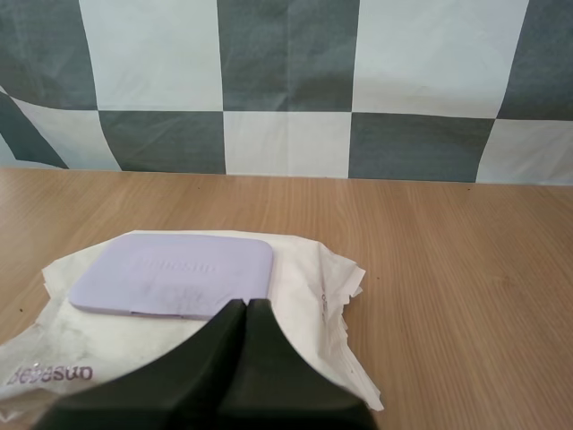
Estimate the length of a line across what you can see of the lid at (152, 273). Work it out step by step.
Physical size: about 11.0 cm
Edges: (86, 270), (270, 281)
Size in the image = sqrt((270 - 86)^2 + (281 - 270)^2) = 184 px
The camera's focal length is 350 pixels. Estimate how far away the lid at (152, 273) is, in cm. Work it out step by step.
Distance = focal length * physical size / size in the image = 350 * 11.0 / 184 = 20.9 cm
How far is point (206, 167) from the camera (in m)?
0.448
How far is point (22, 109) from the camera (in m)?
0.449
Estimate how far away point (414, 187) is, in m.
0.414
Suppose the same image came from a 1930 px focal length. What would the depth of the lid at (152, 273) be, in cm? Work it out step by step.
Distance = focal length * physical size / size in the image = 1930 * 11.0 / 184 = 115.4 cm
